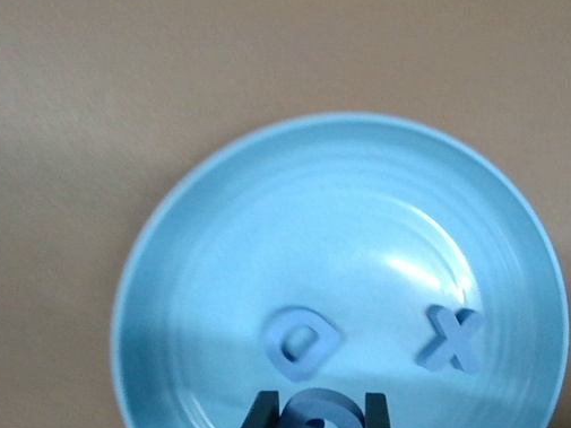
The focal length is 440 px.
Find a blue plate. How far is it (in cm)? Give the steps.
Pixel: (346, 254)
Edges: (117, 393), (549, 245)
Apparent size = √((549 − 117)² + (393 − 245)²) = 457 px
Physical size ≈ 19.4 cm
Distance = focal length × physical size ÷ apparent size = 440 × 19.4 ÷ 457 = 18.7 cm
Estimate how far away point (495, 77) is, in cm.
21.1
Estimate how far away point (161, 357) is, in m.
0.188
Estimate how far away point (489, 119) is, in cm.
21.3
